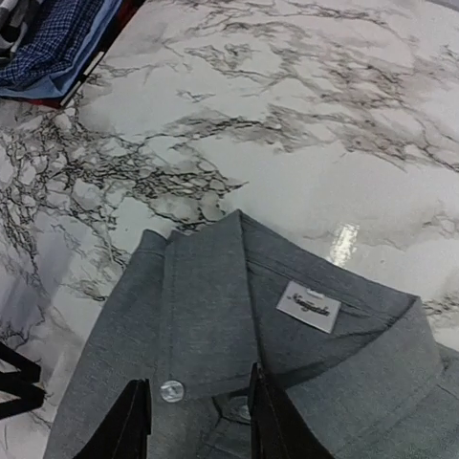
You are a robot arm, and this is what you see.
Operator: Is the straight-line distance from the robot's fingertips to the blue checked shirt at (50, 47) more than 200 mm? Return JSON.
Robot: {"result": true}
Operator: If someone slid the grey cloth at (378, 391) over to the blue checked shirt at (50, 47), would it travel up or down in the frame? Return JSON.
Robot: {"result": "up"}
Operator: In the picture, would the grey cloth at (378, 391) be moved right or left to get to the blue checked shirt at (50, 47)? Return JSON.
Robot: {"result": "left"}
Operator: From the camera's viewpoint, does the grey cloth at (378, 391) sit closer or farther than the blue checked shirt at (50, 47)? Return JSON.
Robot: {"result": "closer"}
